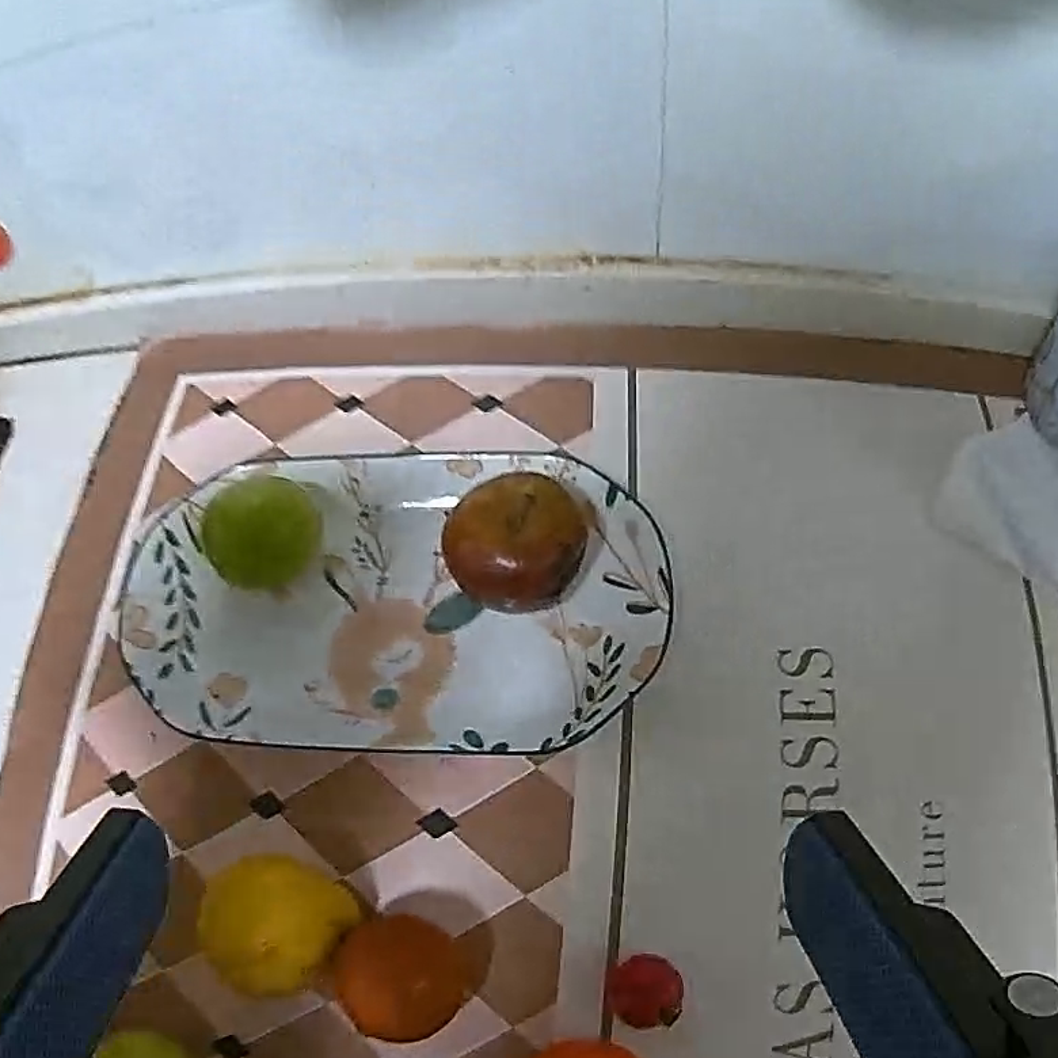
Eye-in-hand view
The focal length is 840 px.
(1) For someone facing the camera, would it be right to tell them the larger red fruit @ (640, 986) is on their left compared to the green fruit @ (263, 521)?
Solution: yes
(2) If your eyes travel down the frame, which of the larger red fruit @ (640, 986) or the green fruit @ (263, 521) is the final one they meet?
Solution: the larger red fruit
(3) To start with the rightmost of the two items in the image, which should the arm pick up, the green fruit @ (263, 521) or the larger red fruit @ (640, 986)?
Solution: the larger red fruit
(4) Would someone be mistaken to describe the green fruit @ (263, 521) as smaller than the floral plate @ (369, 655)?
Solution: no
